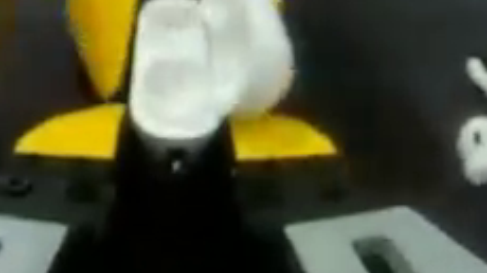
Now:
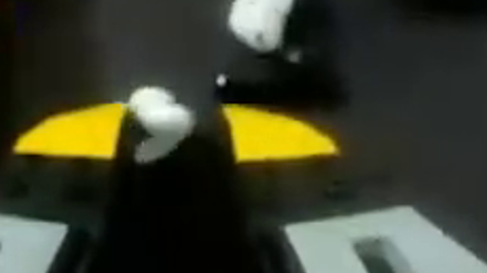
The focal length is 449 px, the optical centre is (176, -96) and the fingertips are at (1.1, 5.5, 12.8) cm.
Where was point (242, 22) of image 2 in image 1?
[485, 77]
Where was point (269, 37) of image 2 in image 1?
out of view
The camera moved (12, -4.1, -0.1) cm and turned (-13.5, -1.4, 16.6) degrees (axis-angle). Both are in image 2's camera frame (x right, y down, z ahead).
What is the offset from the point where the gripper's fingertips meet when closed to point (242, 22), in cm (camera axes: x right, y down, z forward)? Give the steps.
In image 1: (485, 77)
Lens distortion: too large to triangulate
Estimated depth ~ 14.5 cm
Right of the camera = (x - centre x) * depth / focal length = (242 - 176) * 14.5 / 449 = 2.1 cm
Down from the camera = (y - centre y) * depth / focal length = (22 - (-96)) * 14.5 / 449 = 3.8 cm
From the fingertips = (right, down, depth) - fingertips = (2.1, 3.8, 14.5) - (1.1, 5.5, 12.8) = (1.0, -1.7, 1.7) cm
Between the fingers? no
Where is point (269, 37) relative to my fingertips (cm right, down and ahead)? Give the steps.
In image 1: out of view, so can't triangulate
Estimated depth ~ 13.6 cm
Right of the camera ~ 3.0 cm
Down from the camera ~ 4.2 cm
From the fingertips = (right, down, depth) - fingertips = (3.0, 4.2, 13.6) - (1.1, 5.5, 12.8) = (1.9, -1.3, 0.8) cm
Between the fingers? maybe
